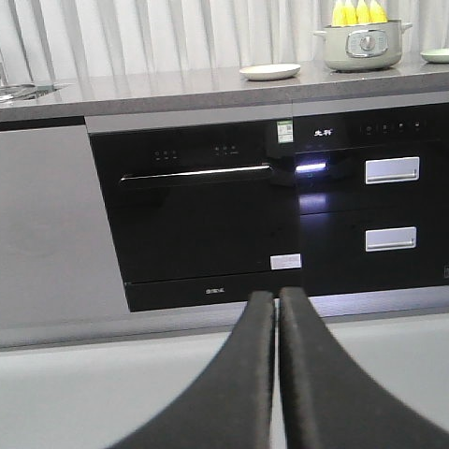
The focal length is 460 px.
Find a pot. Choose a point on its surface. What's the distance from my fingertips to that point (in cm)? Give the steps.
Where the fingertips would meet: at (274, 321), depth ≈ 12.0 cm
Pot: at (367, 46), depth ≈ 133.3 cm
Forward = object depth − fingertip depth = 133.3 − 12.0 = 121.3 cm
Right of the fingertips ≈ 27.0 cm
Down from the fingertips ≈ -49.2 cm
Distance = √(forward² + right² + down²) = √(121.3² + 27.0² + (-49.2)²) = 133.7 cm
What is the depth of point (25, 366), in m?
1.498
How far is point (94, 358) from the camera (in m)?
1.509
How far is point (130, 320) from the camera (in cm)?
156.1
